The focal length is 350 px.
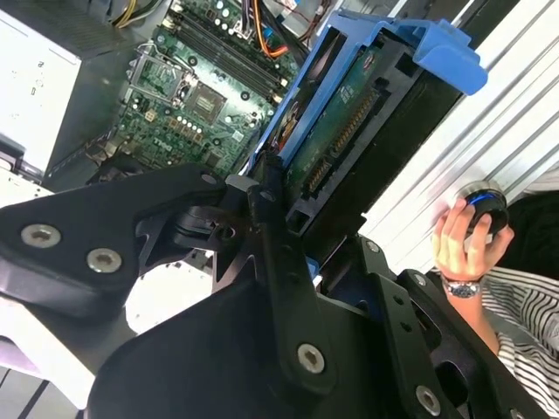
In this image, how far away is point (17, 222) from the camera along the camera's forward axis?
65mm

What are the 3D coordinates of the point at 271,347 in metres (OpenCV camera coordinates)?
(-0.001, 0.026, 0.064)

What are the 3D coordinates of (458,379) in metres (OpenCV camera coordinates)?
(0.048, 0.046, 0.091)

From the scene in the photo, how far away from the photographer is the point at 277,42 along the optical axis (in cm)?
37.4

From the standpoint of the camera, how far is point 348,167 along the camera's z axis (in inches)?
4.37

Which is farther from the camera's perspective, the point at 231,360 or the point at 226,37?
the point at 226,37

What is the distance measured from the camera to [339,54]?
137 mm

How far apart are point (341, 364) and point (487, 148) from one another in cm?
50.8

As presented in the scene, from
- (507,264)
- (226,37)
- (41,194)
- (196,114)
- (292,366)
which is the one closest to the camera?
(292,366)

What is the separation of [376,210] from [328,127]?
0.44 metres

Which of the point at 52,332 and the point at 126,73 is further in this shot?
the point at 126,73

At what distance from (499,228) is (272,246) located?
0.50 m

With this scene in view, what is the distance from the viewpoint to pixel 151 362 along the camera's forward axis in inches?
2.27

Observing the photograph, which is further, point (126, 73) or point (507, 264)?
point (507, 264)

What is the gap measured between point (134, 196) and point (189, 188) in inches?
0.66

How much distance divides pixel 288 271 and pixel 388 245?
0.53 meters

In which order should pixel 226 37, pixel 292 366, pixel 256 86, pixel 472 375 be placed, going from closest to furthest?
1. pixel 292 366
2. pixel 472 375
3. pixel 226 37
4. pixel 256 86

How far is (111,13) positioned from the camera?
404mm

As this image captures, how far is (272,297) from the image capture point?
2.85 inches

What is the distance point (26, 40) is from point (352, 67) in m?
0.30

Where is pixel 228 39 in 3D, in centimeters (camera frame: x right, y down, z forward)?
(-5.7, -19.5, 39.8)

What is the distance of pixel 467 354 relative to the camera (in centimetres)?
9.2

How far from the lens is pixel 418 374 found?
0.07 meters
